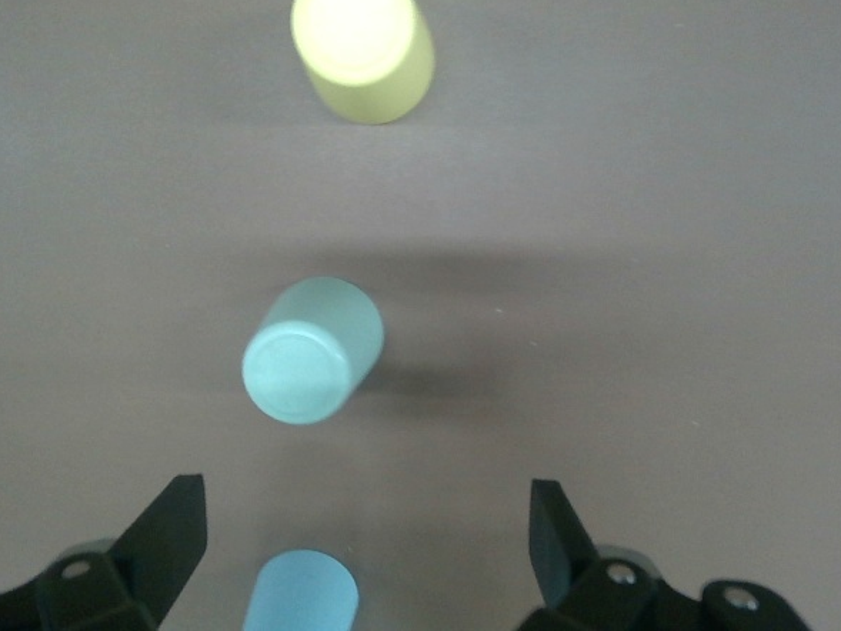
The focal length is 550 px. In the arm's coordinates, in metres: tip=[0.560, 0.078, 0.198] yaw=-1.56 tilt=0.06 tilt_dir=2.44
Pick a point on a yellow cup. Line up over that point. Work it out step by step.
Yellow cup: pixel (359, 30)
Going straight down, the gripper lands at: (402, 331)
Error right in the image ≈ -0.013 m
Error up in the image ≈ 0.161 m
Image right, in the arm's axes = (cos(yaw), sin(yaw)) = (cos(-1.56), sin(-1.56)) = (0.011, -1.000)
Image up, in the arm's axes = (-sin(yaw), cos(yaw)) = (1.000, 0.011)
Move = error right * image right + error up * image up = -0.013 * (0.011, -1.000) + 0.161 * (1.000, 0.011) = (0.161, 0.015) m
Target = tip + move = (0.560, 0.078) + (0.161, 0.015) = (0.721, 0.093) m
Length of the move = sqrt(0.161^2 + 0.015^2) = 0.162 m
Lined up to begin with (within 0.02 m)? 0.162 >= 0.02, so no
